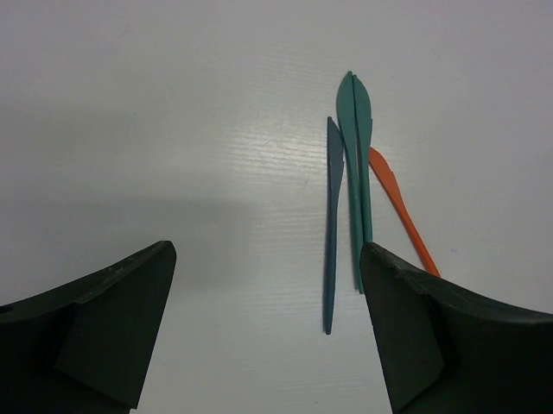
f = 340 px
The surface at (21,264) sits 233 mm from the camera.
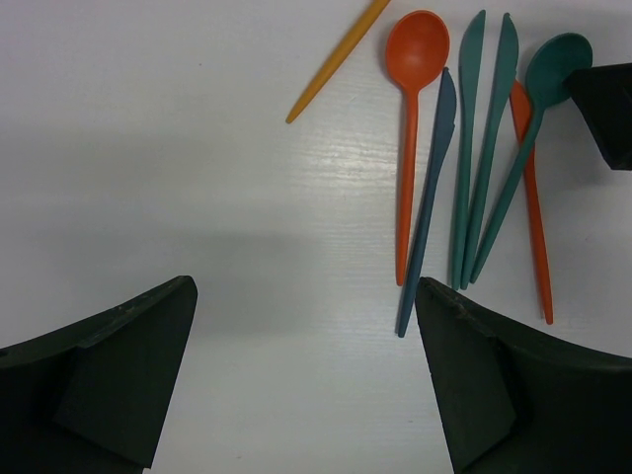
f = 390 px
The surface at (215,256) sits 254 mm from the camera.
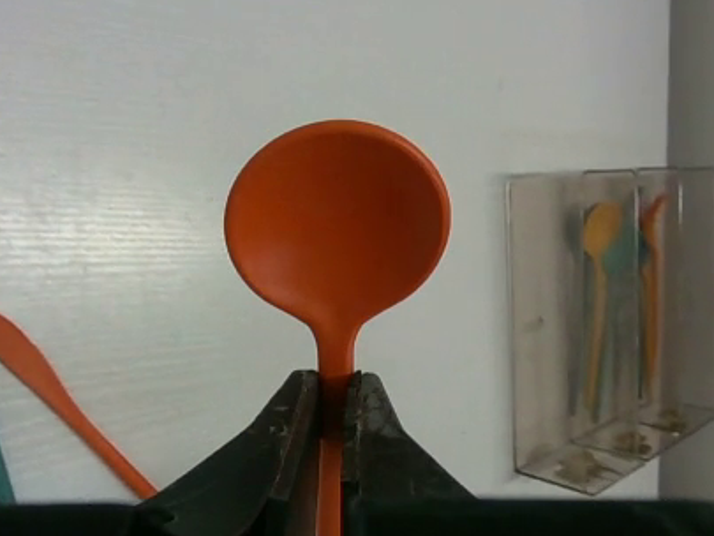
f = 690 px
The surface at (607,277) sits 594 mm from the camera.
